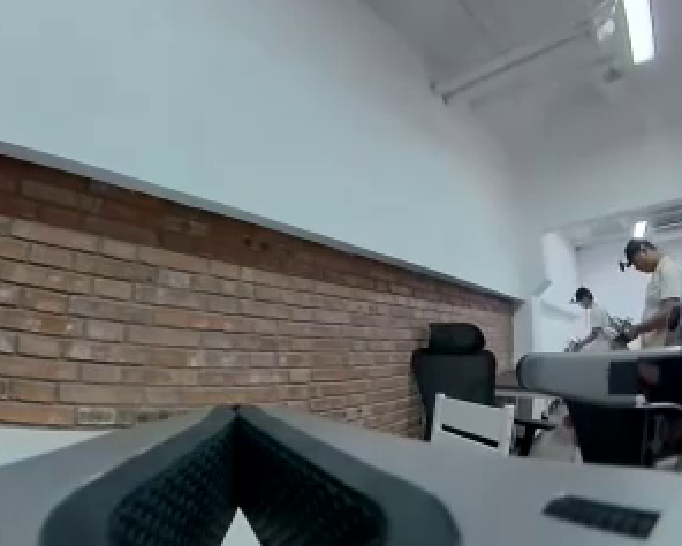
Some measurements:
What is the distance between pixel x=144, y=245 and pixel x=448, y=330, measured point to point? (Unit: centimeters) 163.8 cm.
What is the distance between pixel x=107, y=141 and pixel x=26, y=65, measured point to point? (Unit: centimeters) 29.6 cm.
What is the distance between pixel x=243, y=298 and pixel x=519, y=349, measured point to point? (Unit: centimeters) 308.3 cm.
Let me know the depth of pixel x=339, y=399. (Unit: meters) 1.448 m.
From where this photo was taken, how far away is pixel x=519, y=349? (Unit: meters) 3.368 m.
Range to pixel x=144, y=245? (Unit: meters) 0.879 m.
